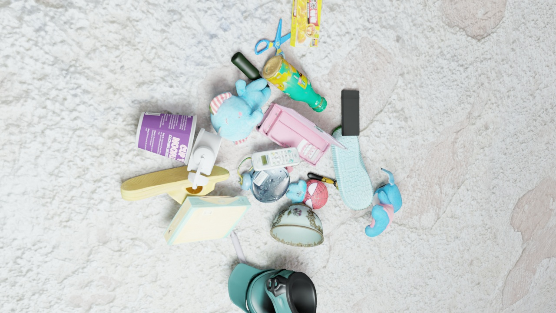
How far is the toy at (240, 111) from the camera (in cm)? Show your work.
Edge pixels: (239, 79), (239, 143)
Real size across the line of sight ≈ 16.1 cm
Apparent size = 143 − 79 = 64 px
Focal length ≈ 400 px
Distance from the camera = focal length × real size ÷ apparent size = 400 × 16.1 ÷ 64 = 100.6 cm
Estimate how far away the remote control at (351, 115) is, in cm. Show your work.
Edge pixels: (350, 89), (350, 135)
Real size across the line of sight ≈ 13.5 cm
Apparent size = 135 − 89 = 46 px
Distance from the camera = focal length × real size ÷ apparent size = 400 × 13.5 ÷ 46 = 117.4 cm
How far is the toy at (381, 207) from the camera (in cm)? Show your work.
Edge pixels: (389, 171), (372, 237)
Real size across the line of sight ≈ 22.2 cm
Apparent size = √((389 − 372)² + (237 − 171)²) = 68 px
Distance from the camera = focal length × real size ÷ apparent size = 400 × 22.2 ÷ 68 = 130.6 cm
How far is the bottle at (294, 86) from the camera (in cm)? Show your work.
Edge pixels: (266, 61), (323, 110)
Real size across the line of sight ≈ 19.8 cm
Apparent size = √((323 − 266)² + (110 − 61)²) = 75 px
Distance from the camera = focal length × real size ÷ apparent size = 400 × 19.8 ÷ 75 = 105.6 cm
